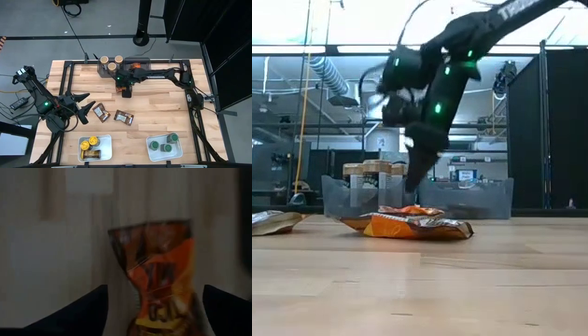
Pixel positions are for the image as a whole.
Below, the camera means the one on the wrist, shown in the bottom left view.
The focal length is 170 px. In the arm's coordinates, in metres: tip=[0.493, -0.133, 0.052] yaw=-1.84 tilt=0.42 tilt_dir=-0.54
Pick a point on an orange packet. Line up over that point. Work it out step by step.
Orange packet: pixel (161, 285)
Where the gripper would land: (149, 286)
Error right in the image ≈ 0.011 m
Error up in the image ≈ 0.001 m
Image right, in the arm's axes = (cos(yaw), sin(yaw)) = (cos(-1.84), sin(-1.84)) = (-0.266, -0.964)
Image up, in the arm's axes = (-sin(yaw), cos(yaw)) = (0.964, -0.266)
Move = error right × image right + error up × image up = 0.011 × (-0.266, -0.964) + 0.001 × (0.964, -0.266) = (-0.002, -0.011) m
New position = tip + move = (0.493, -0.133) + (-0.002, -0.011) = (0.491, -0.144) m
Length of the move = √((-0.002)² + (-0.011)²) = 0.011 m
Lined up before the move (within 0.02 m)? 0.011 < 0.02, so yes
